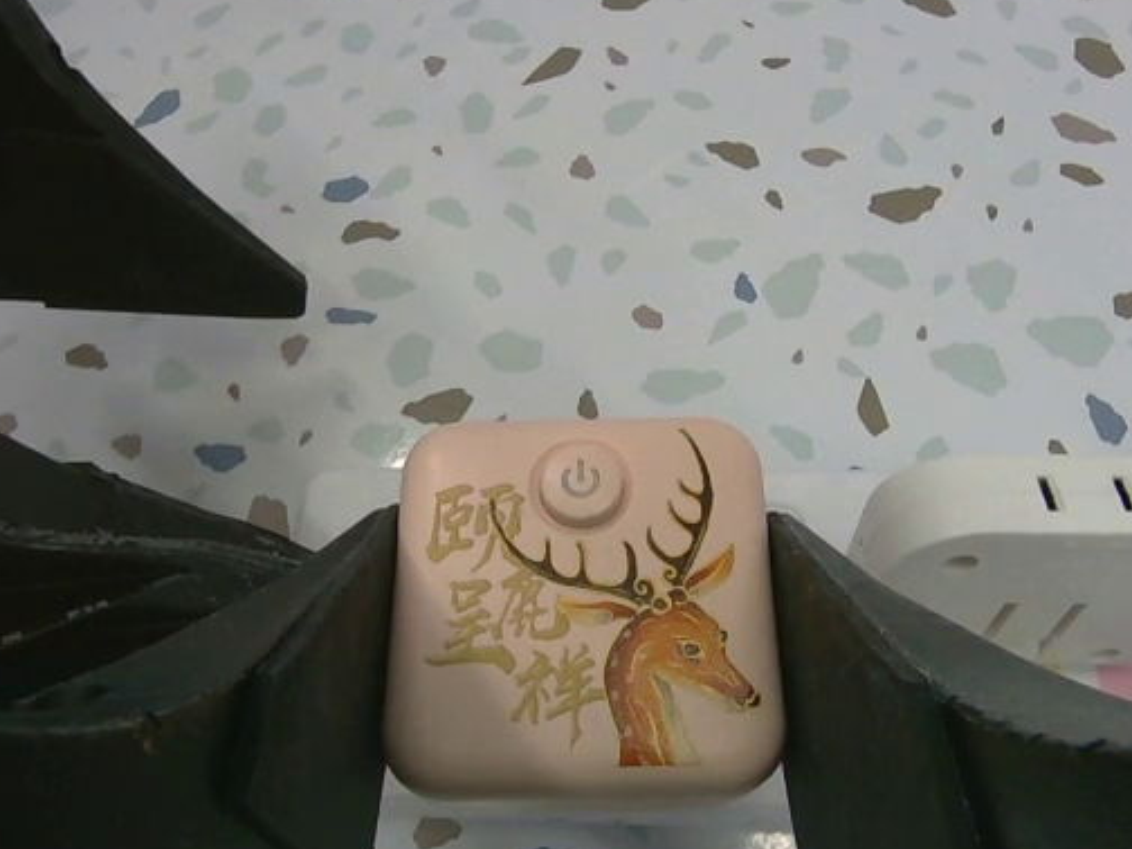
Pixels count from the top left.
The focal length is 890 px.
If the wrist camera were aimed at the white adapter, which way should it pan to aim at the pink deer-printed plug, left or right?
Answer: left
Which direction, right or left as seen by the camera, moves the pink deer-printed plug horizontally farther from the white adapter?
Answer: left
